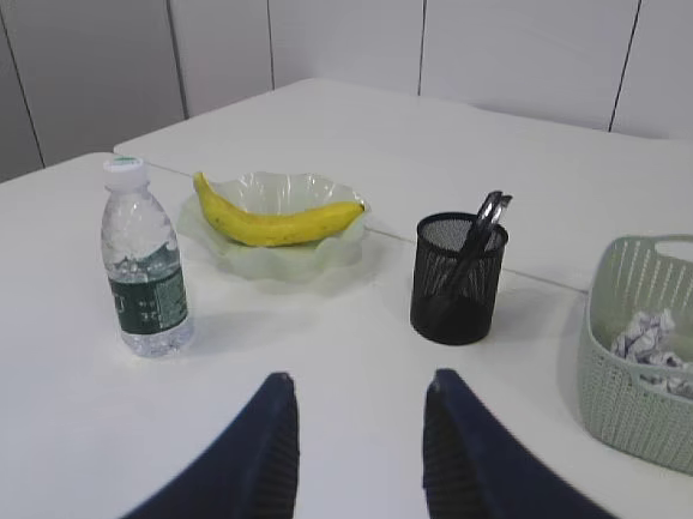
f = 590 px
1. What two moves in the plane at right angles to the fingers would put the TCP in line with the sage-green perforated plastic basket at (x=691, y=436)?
Right by 0.228 m, down by 0.199 m.
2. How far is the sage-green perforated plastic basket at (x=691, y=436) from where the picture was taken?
0.401 m.
